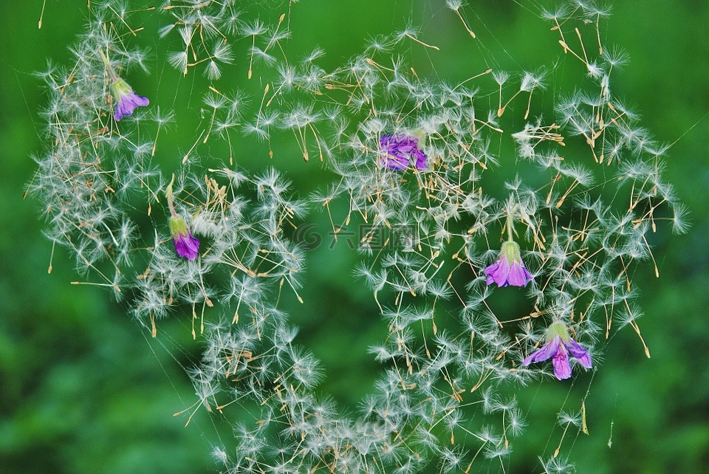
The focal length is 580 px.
In the actual world, pixel (113, 198) is how far from pixel (546, 325), in metres?
Answer: 0.119
In the actual world, the small violet flower at (181, 230) is how far from pixel (55, 15), in metres?
Answer: 0.068
Is pixel (55, 15) at less than 0.11 m from the camera?
Answer: no
is the small violet flower at (181, 230) further away than 0.3 m from cam
Answer: no
